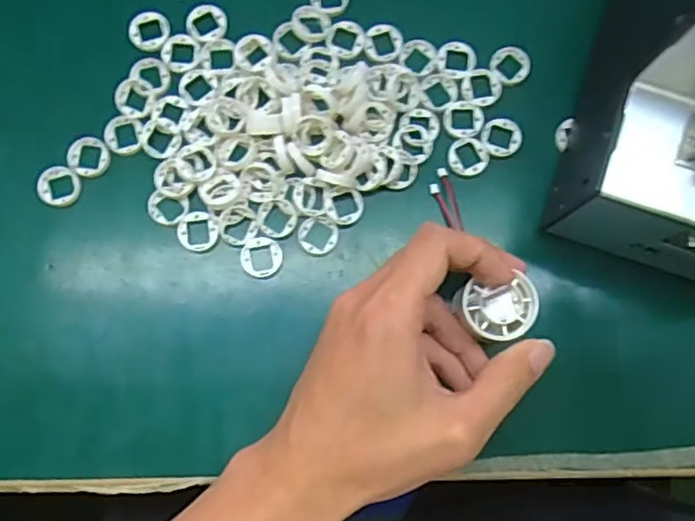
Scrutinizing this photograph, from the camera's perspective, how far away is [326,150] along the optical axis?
14.21 inches

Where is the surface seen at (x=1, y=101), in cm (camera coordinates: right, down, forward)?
(-19.7, -9.1, 37.5)

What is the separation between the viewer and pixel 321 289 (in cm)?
35.9

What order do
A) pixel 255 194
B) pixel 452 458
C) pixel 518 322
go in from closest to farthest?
1. pixel 452 458
2. pixel 518 322
3. pixel 255 194

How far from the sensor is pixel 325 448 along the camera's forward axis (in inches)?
11.34

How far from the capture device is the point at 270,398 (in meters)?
0.343

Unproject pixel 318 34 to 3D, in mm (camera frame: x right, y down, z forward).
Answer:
(-17, -130, 382)

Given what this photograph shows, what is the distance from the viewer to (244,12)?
1.261 feet

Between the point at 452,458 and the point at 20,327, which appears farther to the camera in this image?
the point at 20,327

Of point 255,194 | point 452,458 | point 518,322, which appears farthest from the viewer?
point 255,194

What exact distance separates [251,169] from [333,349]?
0.120m

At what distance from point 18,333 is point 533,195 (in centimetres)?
29.6

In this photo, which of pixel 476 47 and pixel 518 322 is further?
pixel 476 47

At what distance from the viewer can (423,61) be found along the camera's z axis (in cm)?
38.3

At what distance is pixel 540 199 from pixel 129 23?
257 millimetres

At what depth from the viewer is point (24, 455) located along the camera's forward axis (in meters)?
0.338

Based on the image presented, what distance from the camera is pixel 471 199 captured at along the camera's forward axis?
0.381 meters

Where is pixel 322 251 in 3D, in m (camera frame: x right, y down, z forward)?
(-0.014, -0.005, 0.361)

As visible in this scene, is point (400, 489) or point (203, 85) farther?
point (203, 85)

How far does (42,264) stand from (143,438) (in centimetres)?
11.1

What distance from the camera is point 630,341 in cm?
41.9

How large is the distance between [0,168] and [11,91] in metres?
0.046

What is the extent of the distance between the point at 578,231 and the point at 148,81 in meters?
0.251
